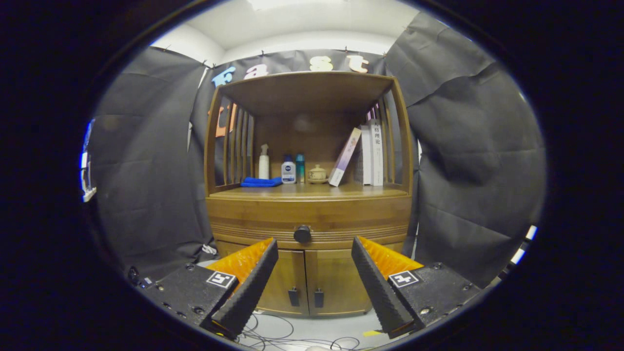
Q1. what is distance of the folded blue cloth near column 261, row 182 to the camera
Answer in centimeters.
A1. 56.3 centimeters

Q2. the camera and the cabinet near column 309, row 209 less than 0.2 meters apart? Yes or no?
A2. no

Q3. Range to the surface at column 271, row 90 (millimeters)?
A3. 430 millimeters

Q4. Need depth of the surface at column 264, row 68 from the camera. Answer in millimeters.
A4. 1052 millimeters

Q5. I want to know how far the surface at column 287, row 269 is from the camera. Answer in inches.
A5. 13.6 inches

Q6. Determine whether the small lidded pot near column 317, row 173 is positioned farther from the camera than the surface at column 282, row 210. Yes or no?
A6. yes

